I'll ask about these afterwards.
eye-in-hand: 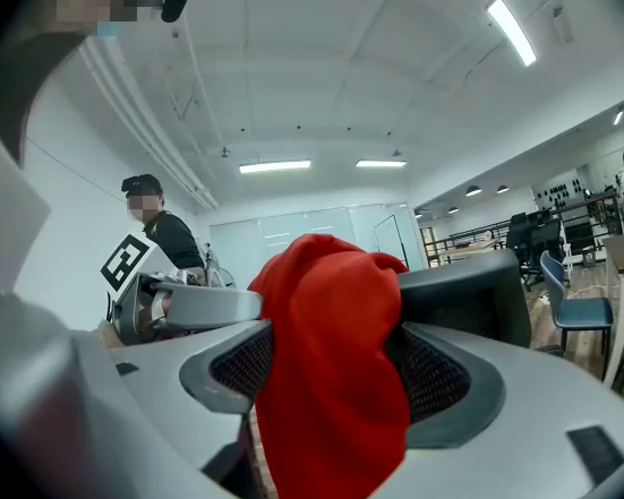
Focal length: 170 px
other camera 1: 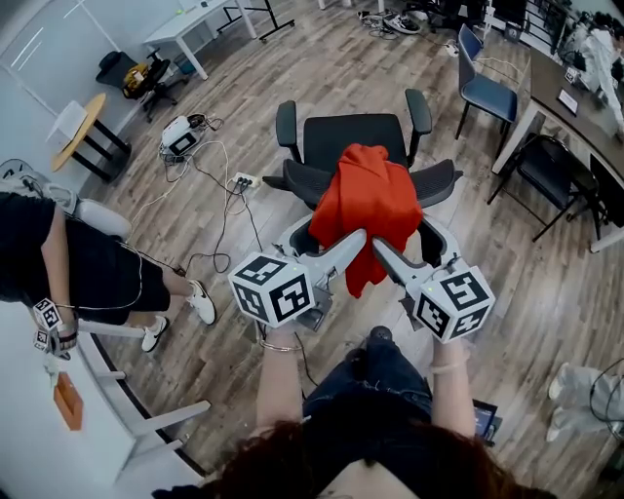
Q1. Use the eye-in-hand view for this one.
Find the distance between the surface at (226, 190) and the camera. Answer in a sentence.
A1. It's roughly 4.04 meters from the lens.

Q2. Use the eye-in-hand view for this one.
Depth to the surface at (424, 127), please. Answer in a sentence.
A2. The camera is 3.20 meters from the surface at (424, 127).

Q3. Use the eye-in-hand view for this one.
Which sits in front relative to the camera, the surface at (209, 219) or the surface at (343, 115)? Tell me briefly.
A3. the surface at (343, 115)

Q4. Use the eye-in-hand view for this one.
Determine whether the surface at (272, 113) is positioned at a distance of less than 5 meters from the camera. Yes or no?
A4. Yes

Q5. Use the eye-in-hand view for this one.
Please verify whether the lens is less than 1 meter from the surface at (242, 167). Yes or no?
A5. No

